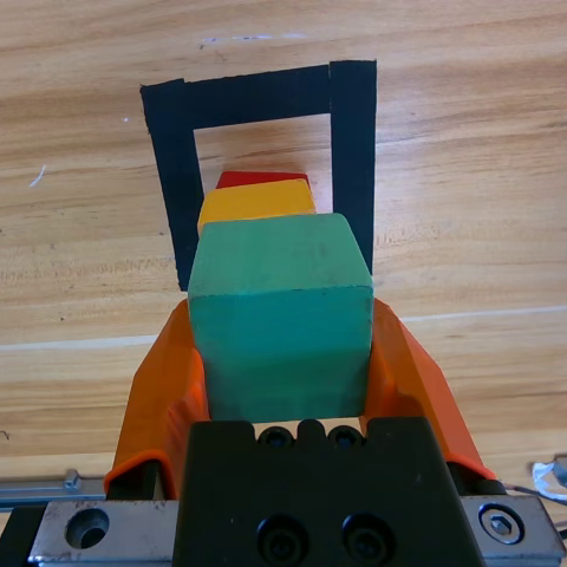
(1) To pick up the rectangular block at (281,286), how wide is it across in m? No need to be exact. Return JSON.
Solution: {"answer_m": 0.04}
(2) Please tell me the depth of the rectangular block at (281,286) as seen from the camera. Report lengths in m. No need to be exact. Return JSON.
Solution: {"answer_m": 0.11}
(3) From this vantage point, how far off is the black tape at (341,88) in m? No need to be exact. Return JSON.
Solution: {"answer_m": 0.20}
